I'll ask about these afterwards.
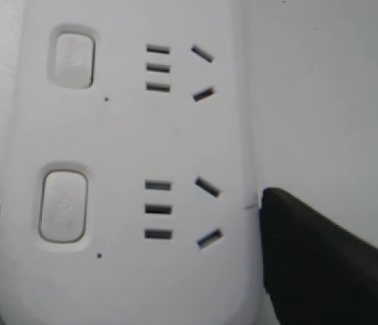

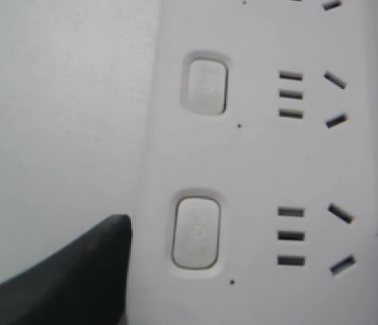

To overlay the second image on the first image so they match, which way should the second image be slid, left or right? Left.
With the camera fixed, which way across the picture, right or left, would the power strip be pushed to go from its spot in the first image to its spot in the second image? Right.
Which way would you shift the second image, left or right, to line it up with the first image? Left.
